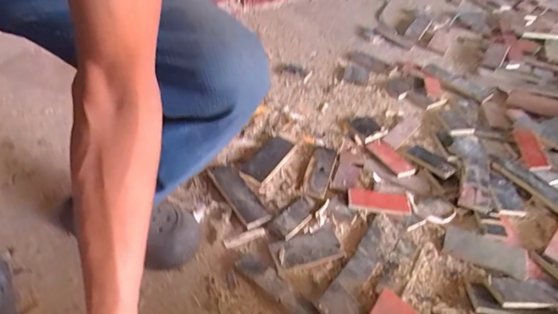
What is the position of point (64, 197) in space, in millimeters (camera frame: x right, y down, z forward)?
(-455, 86, 773)

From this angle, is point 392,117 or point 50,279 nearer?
point 50,279

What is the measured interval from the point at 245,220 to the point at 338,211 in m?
0.209

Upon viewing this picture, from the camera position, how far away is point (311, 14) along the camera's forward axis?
1.698m

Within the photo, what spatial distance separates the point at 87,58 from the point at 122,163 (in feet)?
0.291

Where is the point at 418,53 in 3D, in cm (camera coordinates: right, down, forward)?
(57.0, -42.5, 149.3)

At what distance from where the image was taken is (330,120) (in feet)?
3.554

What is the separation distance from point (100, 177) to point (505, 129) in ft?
3.787

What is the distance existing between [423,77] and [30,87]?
1.269 meters

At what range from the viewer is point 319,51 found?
143.9 cm

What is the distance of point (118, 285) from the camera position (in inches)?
13.29

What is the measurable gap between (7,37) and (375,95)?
1.217 meters

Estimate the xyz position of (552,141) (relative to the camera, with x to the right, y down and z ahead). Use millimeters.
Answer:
(785, -43, 1046)

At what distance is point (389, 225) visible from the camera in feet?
2.605

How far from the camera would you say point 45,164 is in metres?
0.841

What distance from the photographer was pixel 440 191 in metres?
0.901

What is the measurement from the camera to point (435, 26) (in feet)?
5.440

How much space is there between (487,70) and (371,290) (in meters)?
1.101

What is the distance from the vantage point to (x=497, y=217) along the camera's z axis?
0.822 m

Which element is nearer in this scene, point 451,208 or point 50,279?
point 50,279

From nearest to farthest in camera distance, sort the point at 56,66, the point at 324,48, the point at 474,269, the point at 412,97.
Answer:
the point at 474,269, the point at 56,66, the point at 412,97, the point at 324,48

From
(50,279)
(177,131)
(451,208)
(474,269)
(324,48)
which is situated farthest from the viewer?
(324,48)

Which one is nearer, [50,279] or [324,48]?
[50,279]
